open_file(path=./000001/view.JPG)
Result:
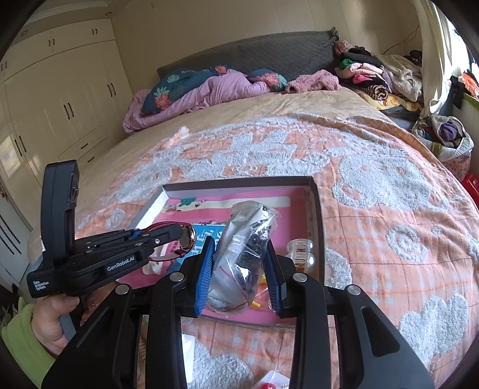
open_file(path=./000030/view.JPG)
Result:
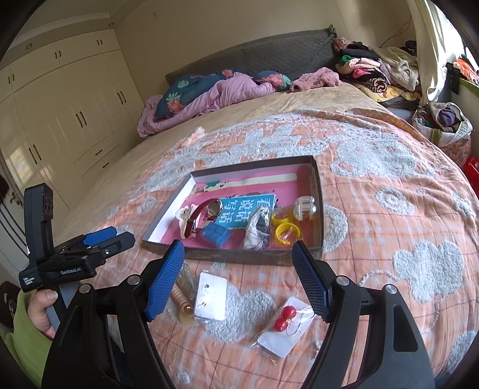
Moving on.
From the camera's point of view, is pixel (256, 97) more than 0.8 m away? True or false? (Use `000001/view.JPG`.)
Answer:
true
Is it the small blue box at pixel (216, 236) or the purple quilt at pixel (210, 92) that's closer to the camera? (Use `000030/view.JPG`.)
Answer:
the small blue box
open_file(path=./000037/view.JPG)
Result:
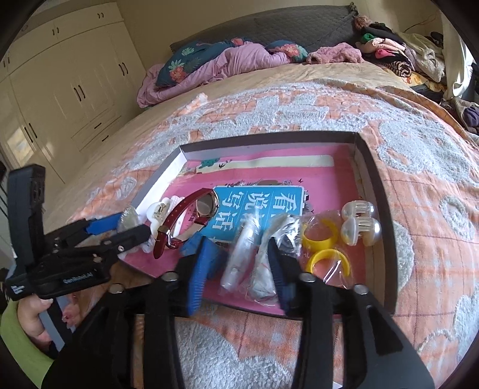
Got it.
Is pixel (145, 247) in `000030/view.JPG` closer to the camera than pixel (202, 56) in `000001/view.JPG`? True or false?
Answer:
true
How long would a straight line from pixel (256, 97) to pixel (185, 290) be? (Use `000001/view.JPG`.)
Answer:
1.38 m
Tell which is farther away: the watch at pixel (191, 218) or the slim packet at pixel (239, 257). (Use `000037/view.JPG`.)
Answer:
the watch
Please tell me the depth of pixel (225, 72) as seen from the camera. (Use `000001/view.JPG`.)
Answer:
1.48 m
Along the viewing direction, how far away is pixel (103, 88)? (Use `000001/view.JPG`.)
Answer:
1.69 m
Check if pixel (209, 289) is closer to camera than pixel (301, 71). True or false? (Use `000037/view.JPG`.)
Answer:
true
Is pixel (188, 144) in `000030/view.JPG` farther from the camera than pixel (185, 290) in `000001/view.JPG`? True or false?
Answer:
true
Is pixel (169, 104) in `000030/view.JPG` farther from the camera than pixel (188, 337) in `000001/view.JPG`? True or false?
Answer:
true
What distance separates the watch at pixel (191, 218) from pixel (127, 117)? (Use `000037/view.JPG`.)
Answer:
2.56 m
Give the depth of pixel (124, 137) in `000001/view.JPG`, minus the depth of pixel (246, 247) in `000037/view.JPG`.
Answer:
2.07 m
